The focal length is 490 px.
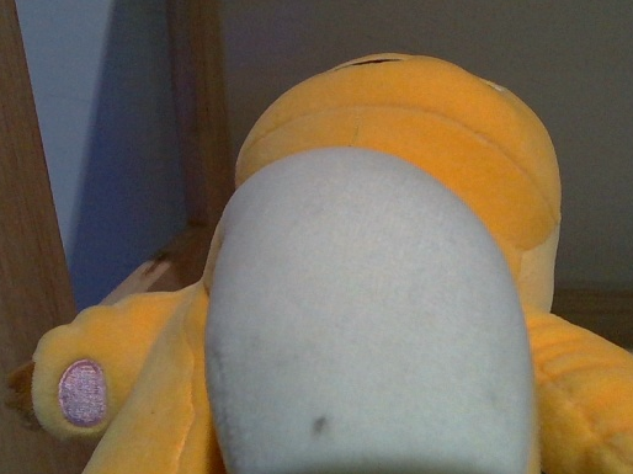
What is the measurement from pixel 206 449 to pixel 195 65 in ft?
0.989

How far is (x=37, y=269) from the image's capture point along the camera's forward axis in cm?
17.4

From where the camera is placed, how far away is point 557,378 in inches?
3.73

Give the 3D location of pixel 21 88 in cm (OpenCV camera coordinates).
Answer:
(-9.9, -5.0, 16.2)

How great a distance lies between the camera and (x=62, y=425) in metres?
0.116

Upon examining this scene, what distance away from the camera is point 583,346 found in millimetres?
100

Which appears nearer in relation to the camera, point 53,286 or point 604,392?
point 604,392

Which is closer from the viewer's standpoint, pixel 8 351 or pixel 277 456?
pixel 277 456

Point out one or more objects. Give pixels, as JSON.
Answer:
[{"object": "plush toy", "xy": [413, 155]}]

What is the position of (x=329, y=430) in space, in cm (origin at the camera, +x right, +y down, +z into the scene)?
(0.2, 3.0, 7.7)

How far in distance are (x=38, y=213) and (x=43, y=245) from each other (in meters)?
0.012

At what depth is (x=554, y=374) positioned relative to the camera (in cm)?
9.5

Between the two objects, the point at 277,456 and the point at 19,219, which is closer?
the point at 277,456

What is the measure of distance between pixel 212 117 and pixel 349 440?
32.2 cm

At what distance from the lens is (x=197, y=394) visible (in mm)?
85

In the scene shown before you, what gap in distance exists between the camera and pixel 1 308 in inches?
6.32

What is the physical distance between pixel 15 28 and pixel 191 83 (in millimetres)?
183

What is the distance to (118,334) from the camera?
0.121 meters
